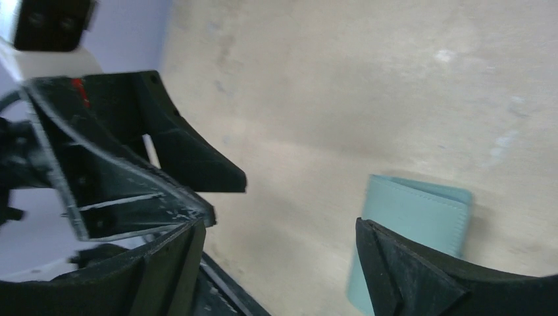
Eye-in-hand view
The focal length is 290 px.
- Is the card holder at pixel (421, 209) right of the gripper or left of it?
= right
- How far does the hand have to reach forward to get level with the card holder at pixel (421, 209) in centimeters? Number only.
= 4.9
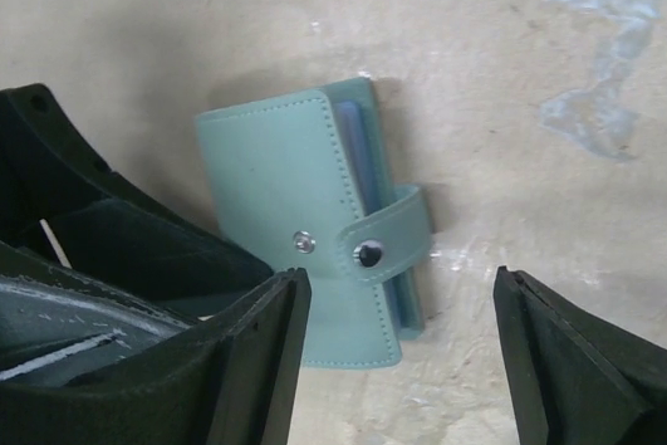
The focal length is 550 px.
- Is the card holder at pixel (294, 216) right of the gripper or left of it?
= left
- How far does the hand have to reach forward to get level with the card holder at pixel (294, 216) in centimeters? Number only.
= 4.9
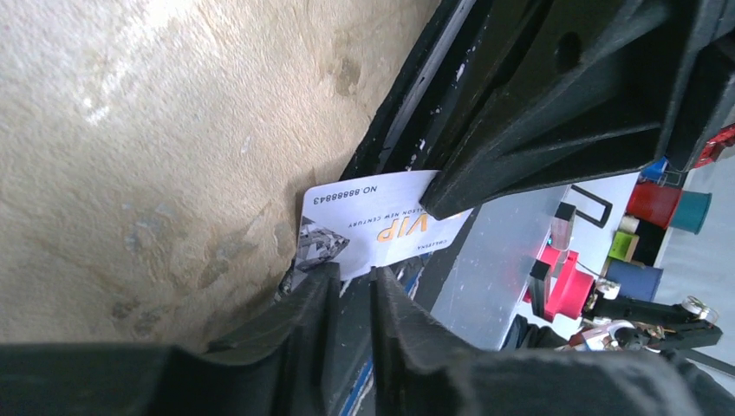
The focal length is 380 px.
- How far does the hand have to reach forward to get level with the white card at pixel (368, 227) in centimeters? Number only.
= 1.6
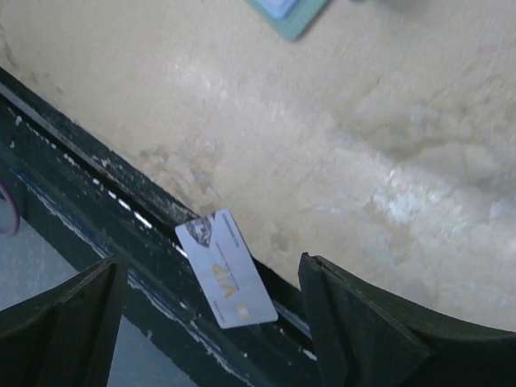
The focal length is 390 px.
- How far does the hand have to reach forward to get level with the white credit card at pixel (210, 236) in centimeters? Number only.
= 9.6
